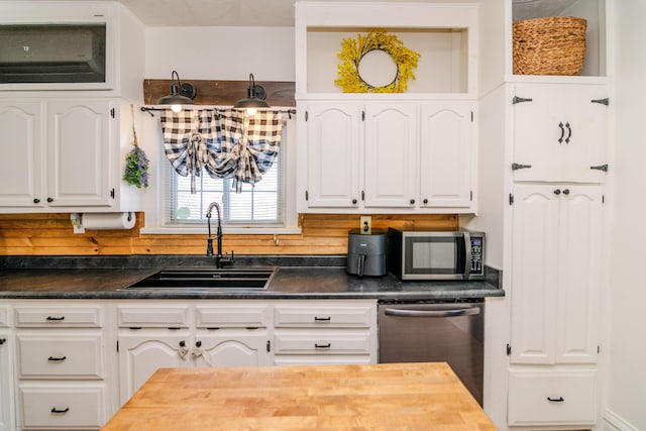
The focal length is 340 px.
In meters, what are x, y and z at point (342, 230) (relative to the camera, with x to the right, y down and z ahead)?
(0.15, 0.11, 2.57)

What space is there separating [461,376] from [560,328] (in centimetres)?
64

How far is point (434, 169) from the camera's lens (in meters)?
2.24

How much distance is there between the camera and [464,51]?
2379 millimetres

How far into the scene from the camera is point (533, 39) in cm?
196

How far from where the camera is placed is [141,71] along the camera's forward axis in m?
2.51

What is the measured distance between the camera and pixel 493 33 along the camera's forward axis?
2.08 metres

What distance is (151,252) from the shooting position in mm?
2562

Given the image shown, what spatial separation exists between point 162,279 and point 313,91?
5.73ft

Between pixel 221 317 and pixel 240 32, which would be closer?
pixel 221 317

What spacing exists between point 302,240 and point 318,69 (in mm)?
1277

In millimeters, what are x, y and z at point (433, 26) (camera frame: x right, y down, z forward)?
(738, -1261, 2277)

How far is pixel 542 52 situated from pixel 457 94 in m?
0.49

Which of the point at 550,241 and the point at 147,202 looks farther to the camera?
the point at 147,202

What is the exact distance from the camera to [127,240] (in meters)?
2.55

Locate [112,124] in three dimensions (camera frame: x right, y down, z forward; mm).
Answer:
(-1364, -589, 2209)

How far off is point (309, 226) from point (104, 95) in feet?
5.27

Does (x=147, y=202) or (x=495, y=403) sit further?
(x=147, y=202)

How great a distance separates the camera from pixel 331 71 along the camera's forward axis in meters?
2.51

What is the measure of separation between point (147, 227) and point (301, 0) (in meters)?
1.94

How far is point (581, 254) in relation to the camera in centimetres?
197
